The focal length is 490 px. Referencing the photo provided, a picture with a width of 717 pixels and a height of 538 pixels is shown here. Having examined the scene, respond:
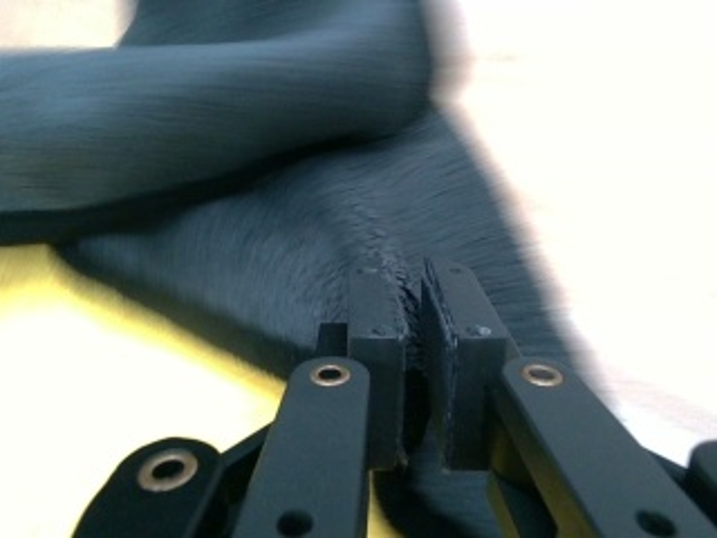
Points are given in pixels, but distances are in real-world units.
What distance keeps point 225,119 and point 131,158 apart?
2.9 centimetres

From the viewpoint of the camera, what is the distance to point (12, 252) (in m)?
0.170

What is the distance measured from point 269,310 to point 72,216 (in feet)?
0.264

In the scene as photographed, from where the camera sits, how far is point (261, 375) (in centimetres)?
11.5

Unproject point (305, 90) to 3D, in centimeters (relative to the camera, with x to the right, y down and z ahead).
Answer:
(-1.6, -5.4, 14.7)

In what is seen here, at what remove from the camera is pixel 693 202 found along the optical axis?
0.138 metres

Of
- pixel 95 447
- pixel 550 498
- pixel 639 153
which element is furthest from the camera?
pixel 639 153

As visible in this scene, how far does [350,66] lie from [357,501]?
0.446 feet

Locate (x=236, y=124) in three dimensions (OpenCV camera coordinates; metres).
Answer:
(-0.036, -0.043, 0.144)

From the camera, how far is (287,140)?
157 millimetres

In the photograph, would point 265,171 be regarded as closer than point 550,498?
No

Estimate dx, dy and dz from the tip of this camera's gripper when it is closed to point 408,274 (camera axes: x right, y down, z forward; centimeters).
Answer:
(0.2, -0.5, 0.9)

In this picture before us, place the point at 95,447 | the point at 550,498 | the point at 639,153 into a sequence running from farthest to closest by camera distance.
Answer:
the point at 639,153
the point at 95,447
the point at 550,498

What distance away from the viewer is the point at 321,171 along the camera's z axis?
0.161m

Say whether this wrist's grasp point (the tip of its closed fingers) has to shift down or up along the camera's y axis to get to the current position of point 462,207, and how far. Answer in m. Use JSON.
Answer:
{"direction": "up", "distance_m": 0.024}

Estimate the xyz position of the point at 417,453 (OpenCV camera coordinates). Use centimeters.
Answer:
(1.1, 3.5, 9.2)

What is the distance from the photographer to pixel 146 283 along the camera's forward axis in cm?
14.3

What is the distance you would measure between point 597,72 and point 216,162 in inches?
5.39

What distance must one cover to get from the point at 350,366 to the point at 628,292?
9.2 centimetres

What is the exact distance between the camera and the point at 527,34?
0.190 m

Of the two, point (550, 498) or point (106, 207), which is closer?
point (550, 498)

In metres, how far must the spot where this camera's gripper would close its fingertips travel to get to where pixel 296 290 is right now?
0.028

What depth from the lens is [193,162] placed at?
14.8cm

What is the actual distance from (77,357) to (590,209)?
0.157 meters

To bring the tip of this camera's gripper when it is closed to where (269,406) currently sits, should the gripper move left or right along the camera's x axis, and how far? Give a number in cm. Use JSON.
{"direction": "left", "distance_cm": 3.1}

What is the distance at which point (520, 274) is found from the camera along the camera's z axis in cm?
12.1

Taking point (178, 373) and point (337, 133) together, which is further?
point (337, 133)
